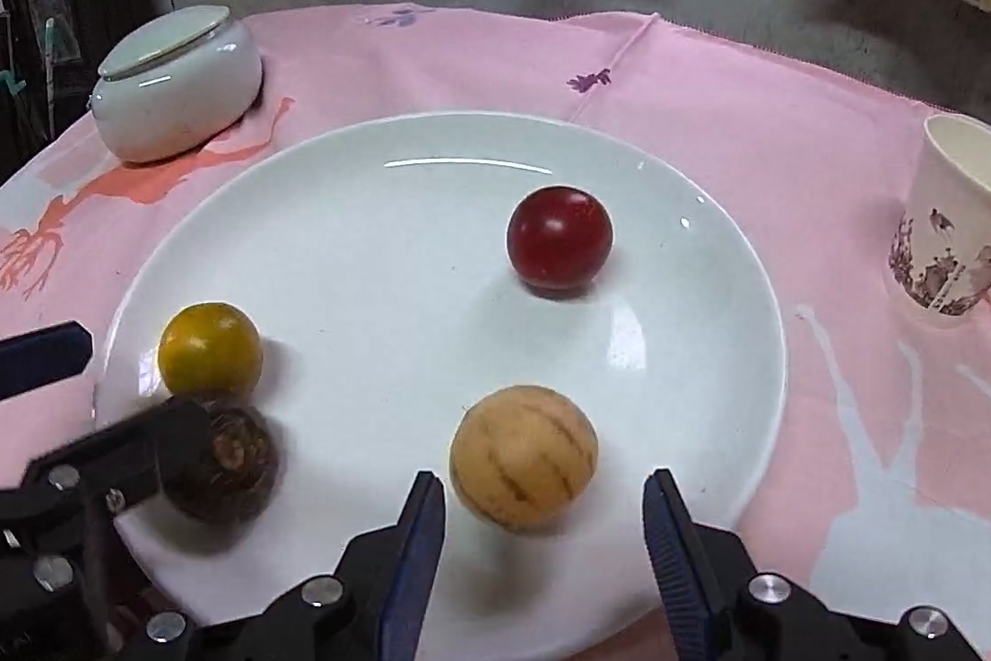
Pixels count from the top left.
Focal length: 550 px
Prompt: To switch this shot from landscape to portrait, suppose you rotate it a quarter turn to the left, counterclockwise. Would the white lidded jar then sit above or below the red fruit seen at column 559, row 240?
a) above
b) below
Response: b

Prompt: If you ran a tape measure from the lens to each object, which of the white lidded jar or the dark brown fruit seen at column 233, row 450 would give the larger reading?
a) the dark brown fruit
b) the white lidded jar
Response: b

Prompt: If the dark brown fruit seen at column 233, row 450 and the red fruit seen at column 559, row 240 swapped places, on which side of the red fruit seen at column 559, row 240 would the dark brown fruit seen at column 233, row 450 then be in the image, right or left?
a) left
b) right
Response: b

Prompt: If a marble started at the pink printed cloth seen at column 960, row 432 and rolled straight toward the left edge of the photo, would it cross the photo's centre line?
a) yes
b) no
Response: a

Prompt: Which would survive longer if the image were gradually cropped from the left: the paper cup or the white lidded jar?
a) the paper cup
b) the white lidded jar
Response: a

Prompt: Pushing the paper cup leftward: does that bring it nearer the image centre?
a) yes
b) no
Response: a

